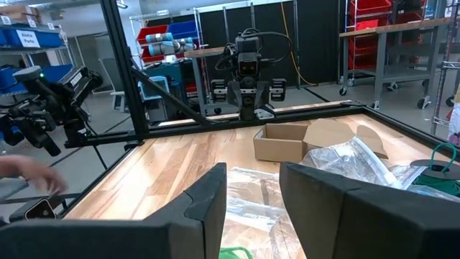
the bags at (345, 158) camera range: 35.8 centimetres.
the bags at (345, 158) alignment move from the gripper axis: Right 16.5 centimetres and down 11.0 centimetres.
